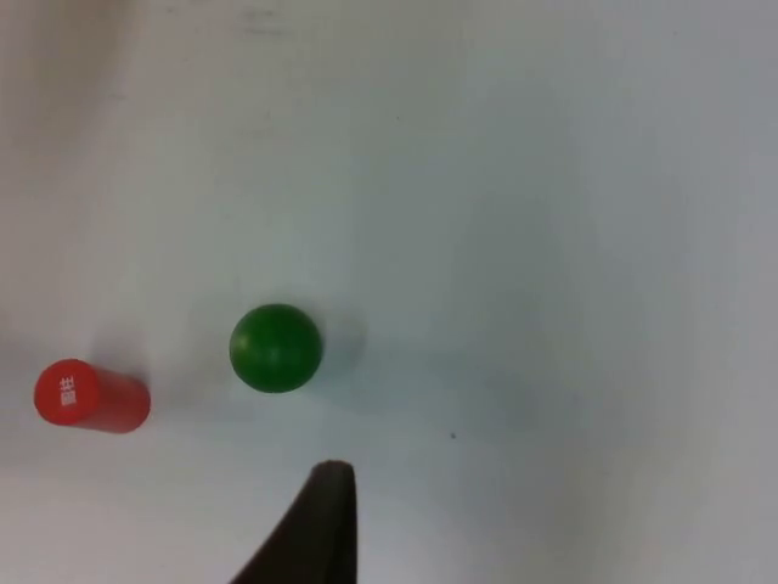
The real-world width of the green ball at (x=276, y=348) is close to 4 cm.
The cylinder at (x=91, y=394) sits 32 cm from the camera.
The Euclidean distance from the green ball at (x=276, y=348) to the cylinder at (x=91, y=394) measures 8 cm.
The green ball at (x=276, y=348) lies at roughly 34 cm from the camera.
